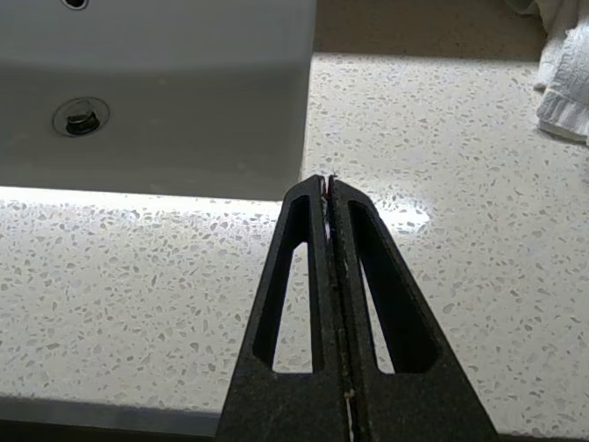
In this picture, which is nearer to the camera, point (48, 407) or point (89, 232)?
point (48, 407)

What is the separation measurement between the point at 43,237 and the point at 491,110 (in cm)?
26.4

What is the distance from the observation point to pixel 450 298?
0.858 ft

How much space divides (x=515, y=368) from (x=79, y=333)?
190 mm

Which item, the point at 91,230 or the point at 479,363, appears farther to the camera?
the point at 91,230

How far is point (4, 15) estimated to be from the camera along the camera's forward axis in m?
0.57

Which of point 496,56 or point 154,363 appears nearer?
point 154,363

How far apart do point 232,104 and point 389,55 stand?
224 millimetres

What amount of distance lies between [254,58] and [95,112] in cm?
17.3

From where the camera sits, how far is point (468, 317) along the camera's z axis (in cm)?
25.4

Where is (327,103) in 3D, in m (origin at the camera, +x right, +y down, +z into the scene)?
(0.021, -0.074, 0.357)

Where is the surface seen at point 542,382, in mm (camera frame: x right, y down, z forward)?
(103, 67, 234)

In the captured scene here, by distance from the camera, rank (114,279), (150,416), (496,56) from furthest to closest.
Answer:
(496,56) > (114,279) > (150,416)

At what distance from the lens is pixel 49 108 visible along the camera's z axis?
58.4cm

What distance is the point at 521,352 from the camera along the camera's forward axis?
0.798 ft

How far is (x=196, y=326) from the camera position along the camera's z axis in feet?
0.82

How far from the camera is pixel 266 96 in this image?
0.57 m

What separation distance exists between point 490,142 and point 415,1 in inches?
6.20

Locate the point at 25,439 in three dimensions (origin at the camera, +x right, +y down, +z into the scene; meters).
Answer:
(-0.123, 0.101, 0.256)

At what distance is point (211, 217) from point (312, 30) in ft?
0.64

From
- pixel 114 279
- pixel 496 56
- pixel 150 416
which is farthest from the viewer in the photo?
pixel 496 56

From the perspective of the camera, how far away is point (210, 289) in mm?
262

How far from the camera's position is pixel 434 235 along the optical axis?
284 millimetres
